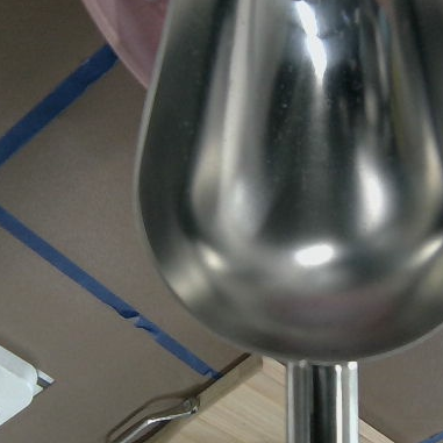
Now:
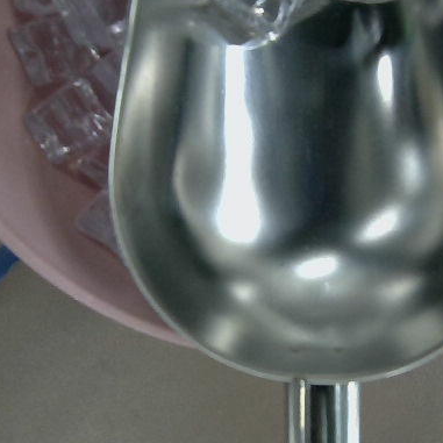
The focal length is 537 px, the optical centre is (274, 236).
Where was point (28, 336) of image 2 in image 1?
[98, 153]
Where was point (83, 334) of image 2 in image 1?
hidden
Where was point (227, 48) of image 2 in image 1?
out of view
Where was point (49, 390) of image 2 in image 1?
[114, 203]
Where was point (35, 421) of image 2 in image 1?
[99, 230]
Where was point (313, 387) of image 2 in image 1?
on the gripper
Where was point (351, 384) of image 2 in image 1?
on the gripper
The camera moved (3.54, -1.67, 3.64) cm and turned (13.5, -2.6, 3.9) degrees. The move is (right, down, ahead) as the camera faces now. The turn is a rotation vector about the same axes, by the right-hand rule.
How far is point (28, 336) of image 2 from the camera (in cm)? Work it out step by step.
Same point in image 1: (98, 153)
Lens distortion: small
With the camera's turn undone = (98, 153) rotated by (-13.5, 2.6, -3.9) degrees = (125, 292)
Shift in x = 125 - 28 = 97 px
Pixels from centre = 125 - 274 = -149 px
Depth = (focal length * move right - pixels from centre * move ahead) / shift = (537 * 3.54 - (-149) * 3.64) / 97 = (1900.98 - (-542.36)) / 97 = 2443.34 / 97 = 25.2 cm
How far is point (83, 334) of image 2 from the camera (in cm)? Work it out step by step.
Same point in image 1: hidden, so can't triangulate
Depth by eye: about 25.6 cm
